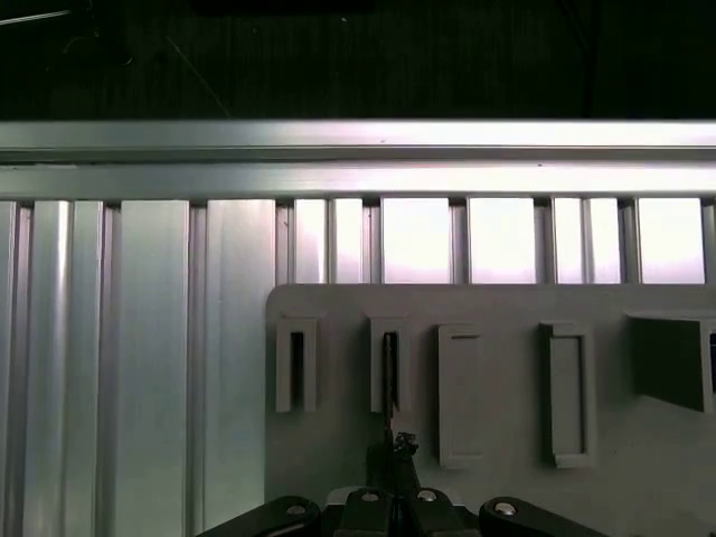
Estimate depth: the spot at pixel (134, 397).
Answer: Roughly 19.3 centimetres
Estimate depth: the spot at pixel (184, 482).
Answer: Roughly 19.2 centimetres
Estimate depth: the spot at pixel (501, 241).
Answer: Roughly 20.1 centimetres
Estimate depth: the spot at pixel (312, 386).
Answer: Roughly 17.0 centimetres
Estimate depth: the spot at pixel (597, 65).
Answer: Roughly 104.3 centimetres
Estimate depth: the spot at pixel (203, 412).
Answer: Roughly 19.3 centimetres
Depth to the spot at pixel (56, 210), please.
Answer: Roughly 19.8 centimetres
